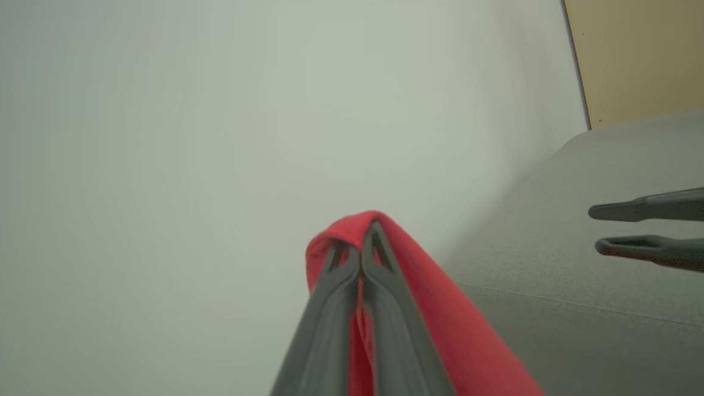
Please tell me the depth of point 305,139 as seen from the camera. Use a full sentence. The camera sees point 305,139 at a depth of 27.8 inches.
Is point 98,128 nearer to the point the photo was taken from than point 657,366? No.
Give me the depth of point 156,347. Use a full sentence. The z-distance from the camera to point 156,347 is 21.0 inches.
Tell me the distance between the camera and point 536,112. Use a full sentence. The distance from the camera to point 536,112 comes out to 51.2 inches.
Please report the distance between the lens and point 220,37. Use a full sentence. The z-distance from the camera to point 220,37 is 23.9 inches.
Where along the depth axis is point 413,204, counting from the camera? Use a full sentence. From the lens, point 413,204 is about 34.8 inches away.
Tell me the distance between point 98,128 and point 156,347. Use a full sentence. The distance of point 98,128 from point 156,347 is about 15.9 inches.
